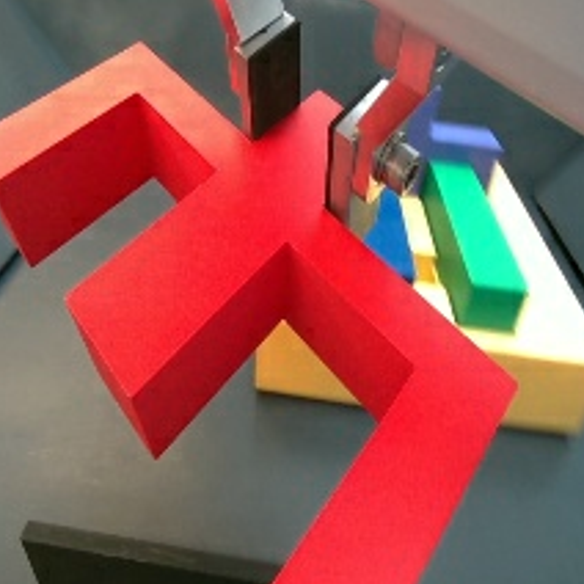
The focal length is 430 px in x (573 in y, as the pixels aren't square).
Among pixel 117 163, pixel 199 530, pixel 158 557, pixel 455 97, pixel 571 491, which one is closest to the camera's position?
pixel 117 163

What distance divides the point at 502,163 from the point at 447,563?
0.40 m

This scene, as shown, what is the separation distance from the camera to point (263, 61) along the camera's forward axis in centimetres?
12.7

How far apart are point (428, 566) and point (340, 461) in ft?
0.22

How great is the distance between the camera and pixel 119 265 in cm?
11.4

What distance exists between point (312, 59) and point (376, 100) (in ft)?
1.44

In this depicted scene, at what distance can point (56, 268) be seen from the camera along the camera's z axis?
1.234 feet

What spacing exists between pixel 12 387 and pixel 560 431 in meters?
0.39

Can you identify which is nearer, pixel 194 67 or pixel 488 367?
pixel 488 367

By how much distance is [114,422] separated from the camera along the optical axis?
11.14 inches

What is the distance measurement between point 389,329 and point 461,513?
19.8 cm

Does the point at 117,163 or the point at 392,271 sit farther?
the point at 117,163

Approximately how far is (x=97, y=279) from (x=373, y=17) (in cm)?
47.4

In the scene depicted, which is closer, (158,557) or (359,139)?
(359,139)

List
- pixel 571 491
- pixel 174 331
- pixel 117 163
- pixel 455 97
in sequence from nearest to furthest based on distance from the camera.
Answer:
pixel 174 331
pixel 117 163
pixel 571 491
pixel 455 97

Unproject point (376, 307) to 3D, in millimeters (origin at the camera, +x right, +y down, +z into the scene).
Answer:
(22, 3, 113)

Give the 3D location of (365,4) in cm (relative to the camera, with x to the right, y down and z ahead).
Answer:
(8.4, -25.0, 49.1)

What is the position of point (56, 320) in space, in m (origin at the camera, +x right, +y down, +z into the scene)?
(-0.187, 0.017, 0.335)

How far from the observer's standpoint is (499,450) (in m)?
0.30

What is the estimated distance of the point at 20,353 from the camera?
31.2 cm

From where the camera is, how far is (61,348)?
31.9cm

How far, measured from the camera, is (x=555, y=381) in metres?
0.28

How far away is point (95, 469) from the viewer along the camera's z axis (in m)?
0.26
